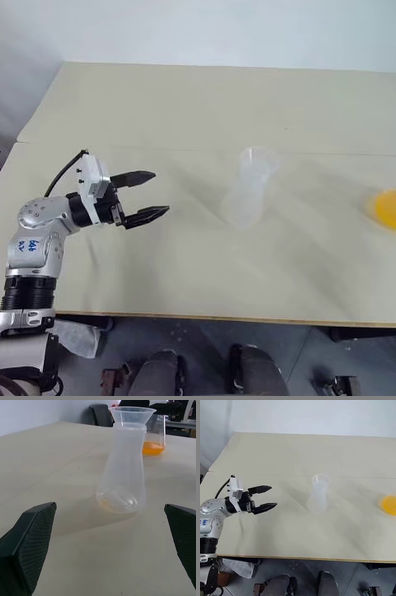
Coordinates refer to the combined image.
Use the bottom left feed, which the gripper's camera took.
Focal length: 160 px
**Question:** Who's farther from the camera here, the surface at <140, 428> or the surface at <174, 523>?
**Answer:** The surface at <140, 428>

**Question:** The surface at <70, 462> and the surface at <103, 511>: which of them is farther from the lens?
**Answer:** The surface at <70, 462>

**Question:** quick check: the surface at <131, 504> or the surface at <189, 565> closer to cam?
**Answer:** The surface at <189, 565>

